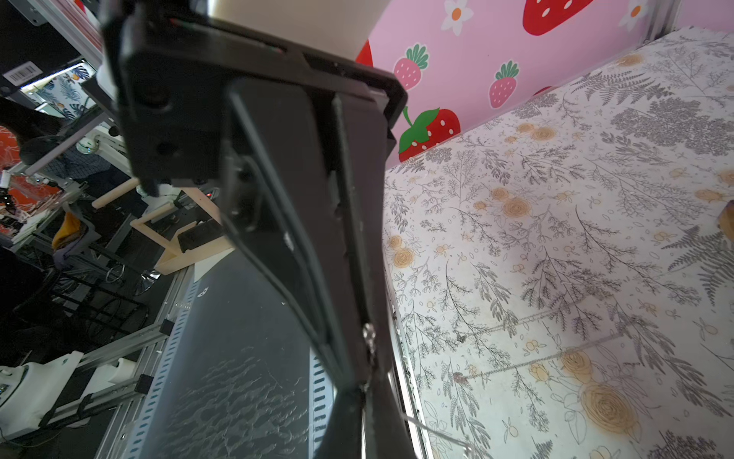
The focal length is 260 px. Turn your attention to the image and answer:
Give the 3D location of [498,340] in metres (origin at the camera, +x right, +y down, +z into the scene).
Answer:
(0.173, 0.138, 0.326)

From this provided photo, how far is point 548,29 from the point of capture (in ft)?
1.78

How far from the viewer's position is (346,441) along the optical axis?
60 mm

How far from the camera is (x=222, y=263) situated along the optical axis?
26.73 inches

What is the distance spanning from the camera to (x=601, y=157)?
420mm

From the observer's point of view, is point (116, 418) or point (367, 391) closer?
point (367, 391)

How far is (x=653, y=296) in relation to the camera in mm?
290

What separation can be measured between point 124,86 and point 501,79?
71.3 cm

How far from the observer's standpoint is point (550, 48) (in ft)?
1.86

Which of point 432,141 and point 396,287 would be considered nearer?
point 396,287

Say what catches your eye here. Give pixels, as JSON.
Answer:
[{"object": "thin silver necklace", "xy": [505, 369]}]

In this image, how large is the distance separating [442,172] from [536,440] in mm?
427

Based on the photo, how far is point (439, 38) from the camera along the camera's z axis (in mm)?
529

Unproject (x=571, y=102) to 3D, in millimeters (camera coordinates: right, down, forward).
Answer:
(424, -230, 519)

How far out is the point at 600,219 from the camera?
363mm

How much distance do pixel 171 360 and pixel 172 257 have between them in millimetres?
306

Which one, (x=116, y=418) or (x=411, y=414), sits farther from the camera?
(x=116, y=418)

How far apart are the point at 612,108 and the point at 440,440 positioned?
0.59m
